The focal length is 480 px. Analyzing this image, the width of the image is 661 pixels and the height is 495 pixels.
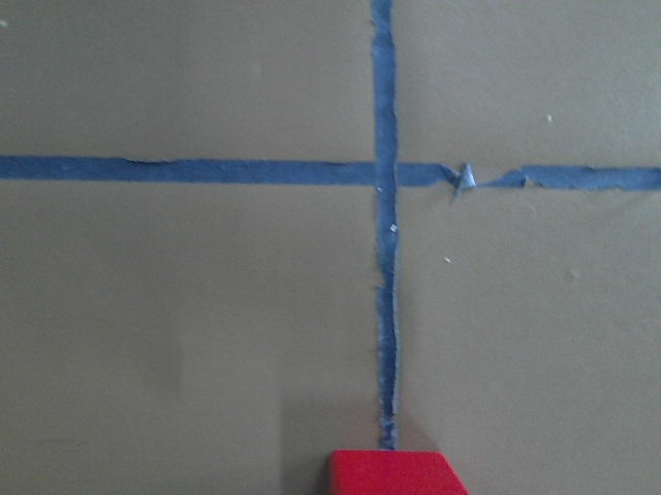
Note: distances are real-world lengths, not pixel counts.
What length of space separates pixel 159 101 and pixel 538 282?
18.0 cm

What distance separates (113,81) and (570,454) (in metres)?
0.253

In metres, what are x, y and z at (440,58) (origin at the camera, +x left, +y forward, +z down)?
(-0.047, 0.207, -0.083)

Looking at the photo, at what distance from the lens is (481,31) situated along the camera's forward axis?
0.681 ft

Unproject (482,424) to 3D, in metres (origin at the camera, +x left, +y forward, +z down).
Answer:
(-0.065, 0.207, 0.075)

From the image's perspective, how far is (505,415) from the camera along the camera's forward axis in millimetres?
207

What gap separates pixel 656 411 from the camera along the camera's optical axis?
209mm

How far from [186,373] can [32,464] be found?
0.246 ft

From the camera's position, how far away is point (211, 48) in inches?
8.04

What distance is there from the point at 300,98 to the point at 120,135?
7.8 centimetres

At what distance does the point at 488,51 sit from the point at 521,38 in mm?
16

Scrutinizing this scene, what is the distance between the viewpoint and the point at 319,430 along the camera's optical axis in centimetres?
20.5

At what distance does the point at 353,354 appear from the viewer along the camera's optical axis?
0.673 ft

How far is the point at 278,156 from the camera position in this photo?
205mm

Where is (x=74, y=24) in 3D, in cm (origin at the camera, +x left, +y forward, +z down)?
(10.9, 20.3, -9.6)

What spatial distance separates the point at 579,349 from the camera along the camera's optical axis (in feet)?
0.683

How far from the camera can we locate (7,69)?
0.202 metres

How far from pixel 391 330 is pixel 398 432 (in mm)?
44
